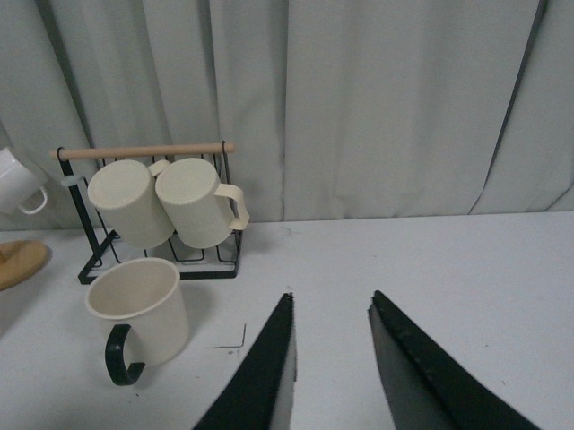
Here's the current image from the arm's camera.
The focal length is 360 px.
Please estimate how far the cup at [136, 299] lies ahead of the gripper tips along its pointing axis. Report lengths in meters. 0.242 m
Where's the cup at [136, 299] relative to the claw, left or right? Left
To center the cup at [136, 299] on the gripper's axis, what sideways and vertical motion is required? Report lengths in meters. 0.188 m left, then 0.225 m down
